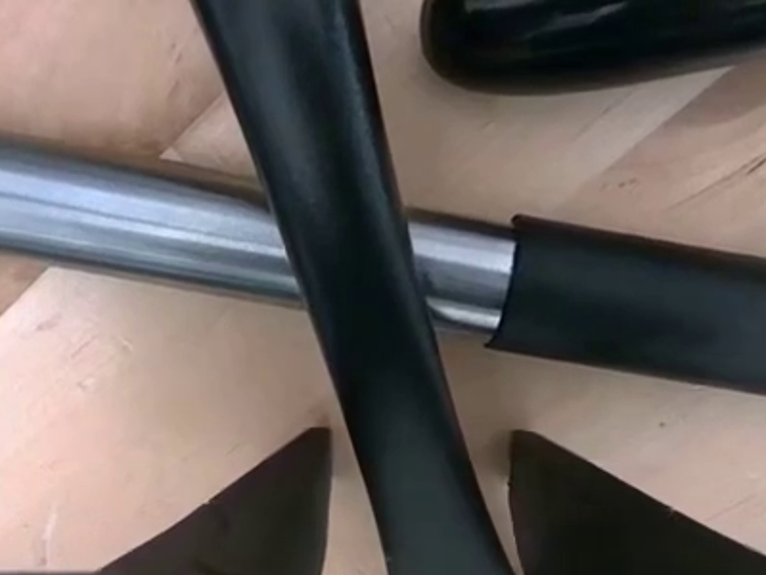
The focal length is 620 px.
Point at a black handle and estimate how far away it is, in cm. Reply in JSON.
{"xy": [627, 303], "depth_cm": 8.2}
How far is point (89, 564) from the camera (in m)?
0.116
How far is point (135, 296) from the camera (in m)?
0.101
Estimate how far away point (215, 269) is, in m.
0.088
